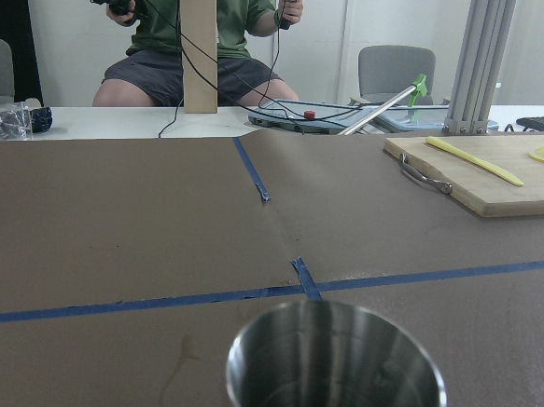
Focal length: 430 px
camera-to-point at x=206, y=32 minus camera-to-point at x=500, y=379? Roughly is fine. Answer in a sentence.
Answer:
Seen from the camera, the point at x=206, y=32 lies further off than the point at x=500, y=379 by about 915 mm.
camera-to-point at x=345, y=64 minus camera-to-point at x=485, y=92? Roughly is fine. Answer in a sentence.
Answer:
Seen from the camera, the point at x=345, y=64 lies further off than the point at x=485, y=92 by about 2003 mm.
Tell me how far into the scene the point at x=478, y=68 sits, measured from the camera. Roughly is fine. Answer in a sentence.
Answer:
Measured from the camera, the point at x=478, y=68 is 670 mm away.
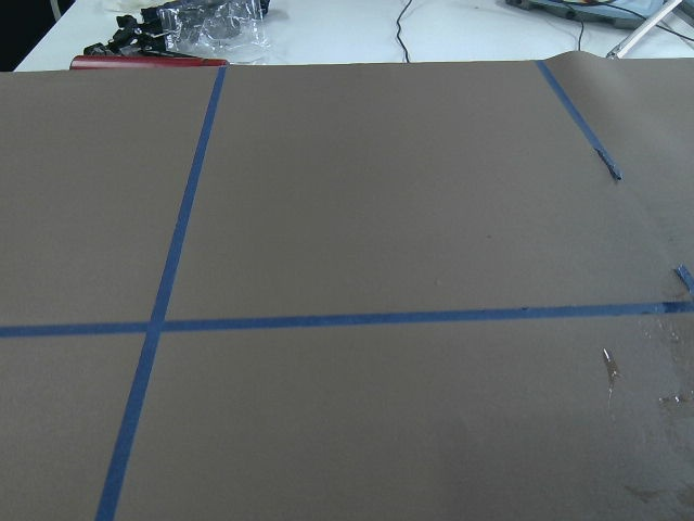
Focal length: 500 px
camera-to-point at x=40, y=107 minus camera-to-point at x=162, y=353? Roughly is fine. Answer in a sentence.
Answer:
Seen from the camera, the point at x=40, y=107 lies further off than the point at x=162, y=353 by about 220 mm.
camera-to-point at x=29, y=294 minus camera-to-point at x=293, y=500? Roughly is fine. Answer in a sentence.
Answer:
Seen from the camera, the point at x=29, y=294 lies further off than the point at x=293, y=500 by about 100 mm.
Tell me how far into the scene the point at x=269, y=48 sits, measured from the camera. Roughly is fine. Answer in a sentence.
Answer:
Measured from the camera, the point at x=269, y=48 is 889 mm away.
